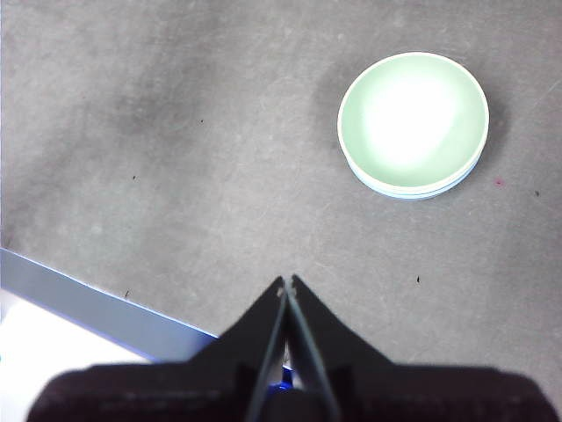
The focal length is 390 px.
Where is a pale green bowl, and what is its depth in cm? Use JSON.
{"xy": [413, 118], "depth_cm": 43.4}
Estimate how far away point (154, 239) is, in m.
0.51
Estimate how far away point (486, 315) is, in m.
0.39
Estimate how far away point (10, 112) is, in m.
0.64
